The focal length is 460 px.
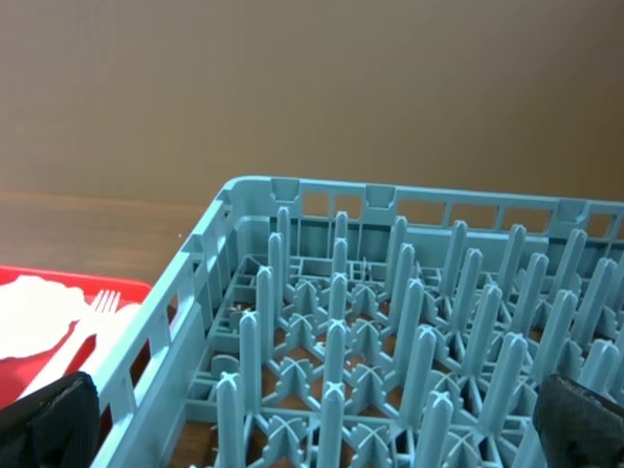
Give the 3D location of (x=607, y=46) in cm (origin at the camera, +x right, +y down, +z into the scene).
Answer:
(32.8, -20.8, 49.8)

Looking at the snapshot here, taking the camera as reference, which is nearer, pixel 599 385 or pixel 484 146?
pixel 599 385

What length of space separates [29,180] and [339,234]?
47.0 centimetres

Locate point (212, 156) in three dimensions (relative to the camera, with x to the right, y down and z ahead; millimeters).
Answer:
(-130, -101, 603)

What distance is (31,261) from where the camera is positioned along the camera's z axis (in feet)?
1.610

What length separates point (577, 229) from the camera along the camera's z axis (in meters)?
0.440

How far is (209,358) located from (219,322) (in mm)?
35

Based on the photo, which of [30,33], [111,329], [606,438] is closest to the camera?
[606,438]

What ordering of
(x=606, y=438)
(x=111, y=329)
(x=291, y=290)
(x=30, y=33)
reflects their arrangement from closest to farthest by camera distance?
(x=606, y=438) → (x=111, y=329) → (x=291, y=290) → (x=30, y=33)

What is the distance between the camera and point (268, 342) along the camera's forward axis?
0.357 meters

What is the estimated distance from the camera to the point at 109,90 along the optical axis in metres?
0.578

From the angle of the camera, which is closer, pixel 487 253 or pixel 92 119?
pixel 487 253

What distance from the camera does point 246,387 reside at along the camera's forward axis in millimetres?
309

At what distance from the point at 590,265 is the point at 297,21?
16.51 inches

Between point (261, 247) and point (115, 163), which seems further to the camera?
point (115, 163)

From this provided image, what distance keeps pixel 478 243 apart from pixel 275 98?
29.2cm

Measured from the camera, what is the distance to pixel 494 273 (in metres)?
0.478

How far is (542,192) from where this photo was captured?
22.74 inches

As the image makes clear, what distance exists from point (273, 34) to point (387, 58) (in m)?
0.136

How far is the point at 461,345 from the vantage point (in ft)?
1.261

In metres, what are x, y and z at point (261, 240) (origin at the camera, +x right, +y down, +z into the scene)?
(-0.052, 0.007, 0.482)

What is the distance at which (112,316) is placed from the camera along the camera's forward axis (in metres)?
0.396

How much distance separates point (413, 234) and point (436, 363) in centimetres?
14.5
